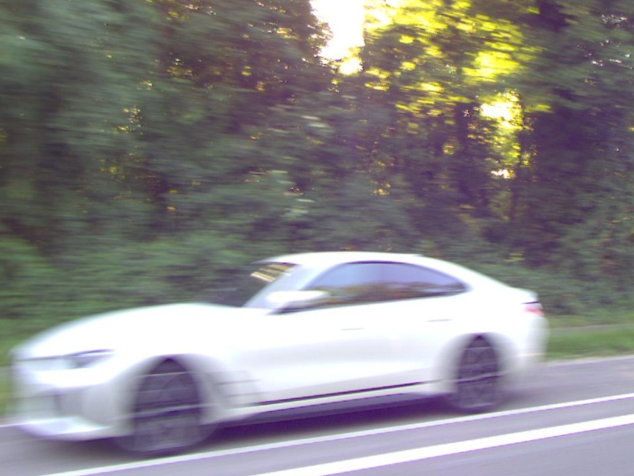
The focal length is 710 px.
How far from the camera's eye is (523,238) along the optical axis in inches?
751

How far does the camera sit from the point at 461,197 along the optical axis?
2219 cm

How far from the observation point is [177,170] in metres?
14.2

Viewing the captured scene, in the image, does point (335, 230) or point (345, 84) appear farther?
point (345, 84)

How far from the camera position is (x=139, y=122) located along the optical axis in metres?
14.2

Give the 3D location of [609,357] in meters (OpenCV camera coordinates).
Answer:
(4.01, 1.57, 9.37)

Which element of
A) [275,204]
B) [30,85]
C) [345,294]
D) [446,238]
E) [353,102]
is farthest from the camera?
[353,102]

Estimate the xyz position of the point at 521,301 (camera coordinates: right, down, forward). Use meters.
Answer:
(2.07, 0.62, 6.99)

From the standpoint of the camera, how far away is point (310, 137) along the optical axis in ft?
53.1

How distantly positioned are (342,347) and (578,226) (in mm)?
12254

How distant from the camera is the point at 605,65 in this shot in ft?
46.9

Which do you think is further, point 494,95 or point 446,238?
point 446,238

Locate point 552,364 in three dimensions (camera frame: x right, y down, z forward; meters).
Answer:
(3.03, 1.55, 8.88)

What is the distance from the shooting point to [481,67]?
606 inches

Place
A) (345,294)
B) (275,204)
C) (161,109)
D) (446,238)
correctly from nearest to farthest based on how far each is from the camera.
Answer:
(345,294) → (275,204) → (161,109) → (446,238)

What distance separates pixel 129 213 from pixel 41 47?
3.81 metres

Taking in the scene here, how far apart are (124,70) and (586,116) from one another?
1084cm

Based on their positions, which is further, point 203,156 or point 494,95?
point 494,95

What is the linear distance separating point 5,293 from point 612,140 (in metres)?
14.0

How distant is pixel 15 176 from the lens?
11.6m

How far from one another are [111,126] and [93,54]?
2.37 metres

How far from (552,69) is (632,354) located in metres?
7.59

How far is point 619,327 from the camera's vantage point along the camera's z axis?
11191 millimetres
